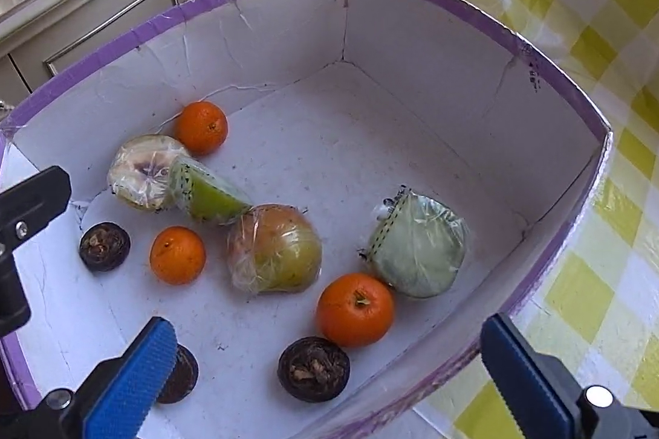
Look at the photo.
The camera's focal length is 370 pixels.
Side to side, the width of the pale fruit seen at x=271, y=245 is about 6 cm.
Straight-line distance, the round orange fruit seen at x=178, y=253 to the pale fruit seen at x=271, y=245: 6 cm.
